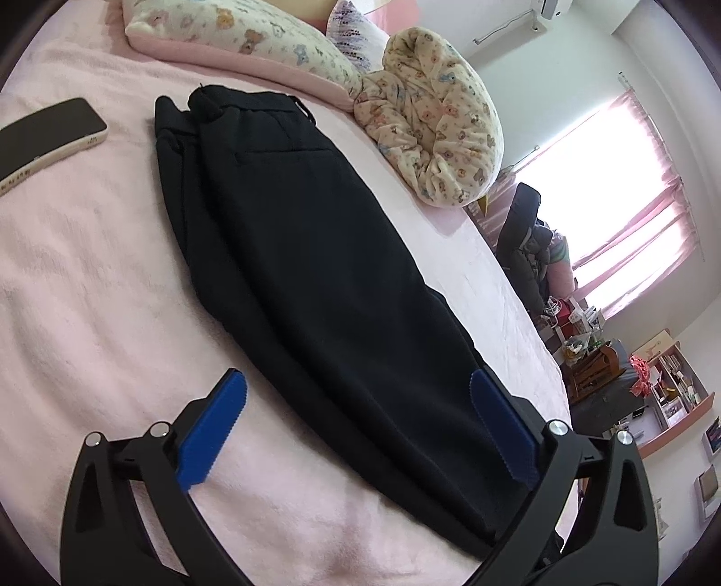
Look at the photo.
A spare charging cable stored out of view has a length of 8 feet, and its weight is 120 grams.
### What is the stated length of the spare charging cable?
The stated length of the spare charging cable is 8 feet.

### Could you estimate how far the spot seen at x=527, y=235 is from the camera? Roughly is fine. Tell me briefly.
Roughly 139 cm.

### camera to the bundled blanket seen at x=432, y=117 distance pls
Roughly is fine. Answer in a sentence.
The camera is 56 cm from the bundled blanket seen at x=432, y=117.

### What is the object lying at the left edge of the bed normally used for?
Making calls and sending messages.

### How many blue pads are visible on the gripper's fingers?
There are two blue pads visible.

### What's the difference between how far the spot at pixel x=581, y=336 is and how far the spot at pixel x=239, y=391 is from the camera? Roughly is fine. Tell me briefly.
Looks like 158 cm.

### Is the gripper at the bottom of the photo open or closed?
The gripper is open.

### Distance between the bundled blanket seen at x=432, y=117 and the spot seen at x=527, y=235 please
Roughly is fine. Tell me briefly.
That's roughly 117 cm.

